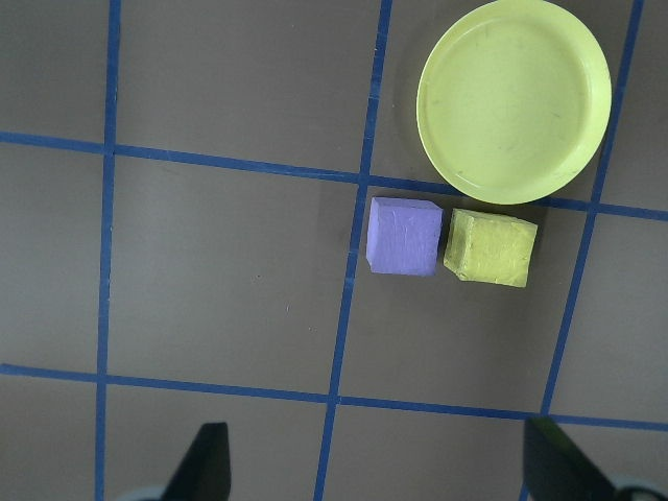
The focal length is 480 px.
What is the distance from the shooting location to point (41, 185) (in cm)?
46.3

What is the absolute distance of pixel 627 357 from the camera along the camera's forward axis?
53.4cm

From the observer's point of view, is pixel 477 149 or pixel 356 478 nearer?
pixel 477 149

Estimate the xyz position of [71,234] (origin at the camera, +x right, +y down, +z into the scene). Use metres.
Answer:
(-0.263, -0.015, 0.475)

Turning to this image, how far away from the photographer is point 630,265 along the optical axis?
0.510 m

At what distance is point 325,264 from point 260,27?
0.761 feet

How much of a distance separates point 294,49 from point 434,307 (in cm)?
29.1

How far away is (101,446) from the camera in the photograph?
528 millimetres

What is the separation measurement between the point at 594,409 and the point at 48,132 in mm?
642

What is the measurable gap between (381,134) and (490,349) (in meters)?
0.258

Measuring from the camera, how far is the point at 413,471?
55.4cm

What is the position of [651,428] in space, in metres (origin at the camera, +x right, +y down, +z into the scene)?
(0.364, 0.207, 0.557)

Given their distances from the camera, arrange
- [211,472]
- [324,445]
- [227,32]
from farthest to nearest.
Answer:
[324,445] > [227,32] > [211,472]

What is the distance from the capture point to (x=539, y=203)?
1.606 ft

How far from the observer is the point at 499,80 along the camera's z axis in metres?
0.458

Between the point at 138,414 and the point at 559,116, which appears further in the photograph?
the point at 138,414

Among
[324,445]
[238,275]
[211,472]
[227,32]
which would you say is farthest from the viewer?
[324,445]

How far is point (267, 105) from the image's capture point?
456mm

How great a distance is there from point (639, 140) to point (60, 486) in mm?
720

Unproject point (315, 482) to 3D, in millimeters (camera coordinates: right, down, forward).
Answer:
(-26, 266, 551)

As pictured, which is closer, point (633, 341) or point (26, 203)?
point (26, 203)

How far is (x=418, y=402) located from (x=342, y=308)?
5.47 inches

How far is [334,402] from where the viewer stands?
52.8 centimetres
